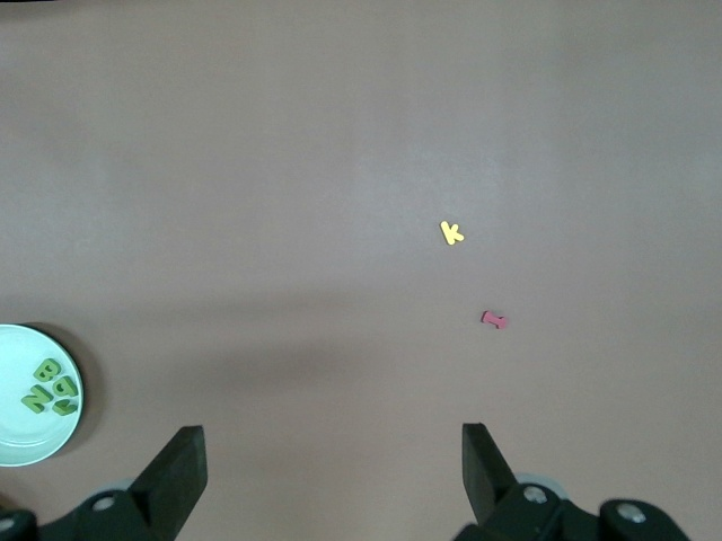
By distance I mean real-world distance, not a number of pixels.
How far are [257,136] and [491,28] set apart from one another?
0.348 m

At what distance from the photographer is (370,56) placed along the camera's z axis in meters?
0.587

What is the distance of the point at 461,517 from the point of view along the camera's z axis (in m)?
0.635

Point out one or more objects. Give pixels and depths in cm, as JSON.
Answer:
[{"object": "small red letter", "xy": [495, 319], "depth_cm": 61.0}]

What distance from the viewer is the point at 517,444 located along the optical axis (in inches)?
24.70

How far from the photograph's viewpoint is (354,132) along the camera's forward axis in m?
0.595

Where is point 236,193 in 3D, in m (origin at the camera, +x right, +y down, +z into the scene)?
(-0.175, -0.109, 0.600)

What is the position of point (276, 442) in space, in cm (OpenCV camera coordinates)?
(-12.4, 24.5, 62.6)

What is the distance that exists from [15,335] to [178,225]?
27.6 cm

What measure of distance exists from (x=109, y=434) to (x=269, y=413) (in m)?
0.233

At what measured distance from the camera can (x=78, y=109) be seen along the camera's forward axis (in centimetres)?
59.1

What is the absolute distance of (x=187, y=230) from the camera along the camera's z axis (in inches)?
23.77

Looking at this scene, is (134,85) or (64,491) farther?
(64,491)

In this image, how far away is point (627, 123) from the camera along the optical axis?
59.4 centimetres

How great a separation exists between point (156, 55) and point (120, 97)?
0.247ft

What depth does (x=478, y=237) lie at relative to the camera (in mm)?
605

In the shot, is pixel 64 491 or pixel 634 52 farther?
pixel 64 491
